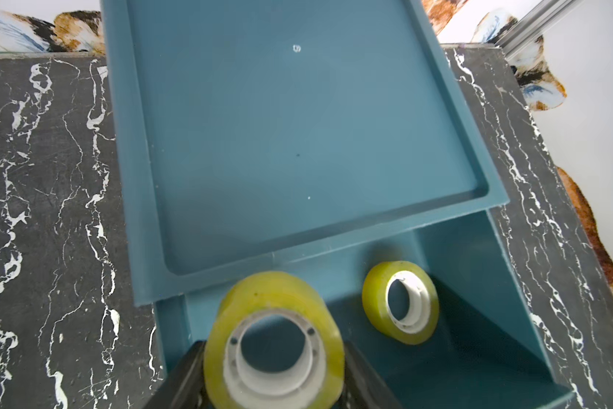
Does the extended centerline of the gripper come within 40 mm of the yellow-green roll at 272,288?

yes

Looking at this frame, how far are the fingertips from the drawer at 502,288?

About 5.4 in from the drawer at 502,288.

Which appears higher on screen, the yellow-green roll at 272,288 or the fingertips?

The yellow-green roll at 272,288 is higher in the image.

